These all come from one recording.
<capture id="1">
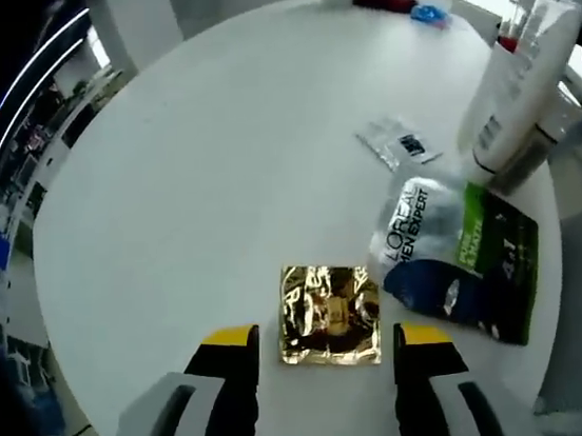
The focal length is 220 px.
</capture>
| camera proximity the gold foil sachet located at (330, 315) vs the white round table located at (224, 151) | gold foil sachet |
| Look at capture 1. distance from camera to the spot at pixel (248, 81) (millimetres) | 282 |
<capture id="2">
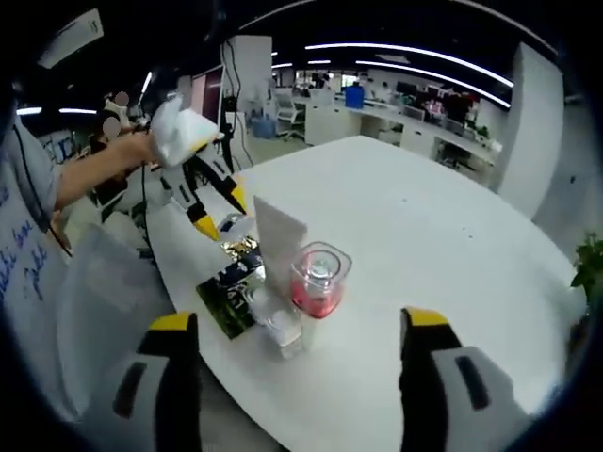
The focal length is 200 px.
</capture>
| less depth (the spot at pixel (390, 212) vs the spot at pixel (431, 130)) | spot at pixel (390, 212) |
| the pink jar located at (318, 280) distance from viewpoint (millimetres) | 135 |
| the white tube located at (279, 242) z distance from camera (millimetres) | 161 |
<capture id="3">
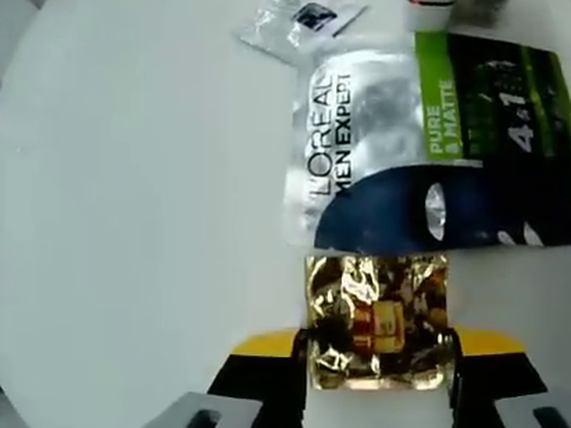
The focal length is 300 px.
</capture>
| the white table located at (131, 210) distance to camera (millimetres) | 170 |
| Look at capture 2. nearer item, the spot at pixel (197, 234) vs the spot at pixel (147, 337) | spot at pixel (147, 337) |
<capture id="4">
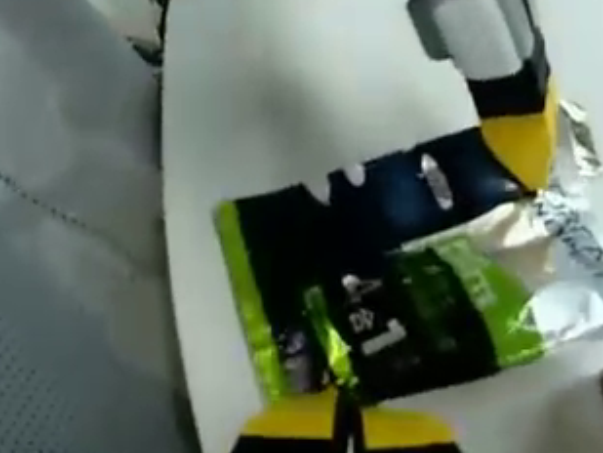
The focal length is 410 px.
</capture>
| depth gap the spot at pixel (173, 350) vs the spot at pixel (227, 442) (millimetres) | 25 |
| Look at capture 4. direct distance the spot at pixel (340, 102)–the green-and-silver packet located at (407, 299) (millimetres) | 114 |
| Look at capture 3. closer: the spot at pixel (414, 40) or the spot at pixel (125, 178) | spot at pixel (414, 40) |
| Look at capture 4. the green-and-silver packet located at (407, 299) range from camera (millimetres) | 135 |
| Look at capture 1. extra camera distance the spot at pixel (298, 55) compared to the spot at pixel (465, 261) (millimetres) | 187 |
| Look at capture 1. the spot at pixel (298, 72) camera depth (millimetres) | 271 |
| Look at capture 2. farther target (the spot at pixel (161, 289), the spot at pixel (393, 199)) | spot at pixel (393, 199) |
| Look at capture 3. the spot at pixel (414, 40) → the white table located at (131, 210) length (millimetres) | 193 |
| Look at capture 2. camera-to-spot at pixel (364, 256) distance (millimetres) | 353 |
